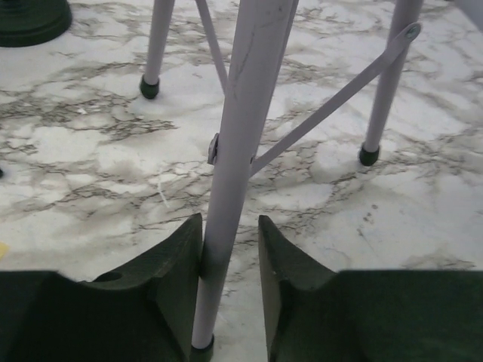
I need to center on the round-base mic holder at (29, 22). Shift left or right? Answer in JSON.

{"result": "left"}

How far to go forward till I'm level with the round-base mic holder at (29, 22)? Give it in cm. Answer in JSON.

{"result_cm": 25.3}

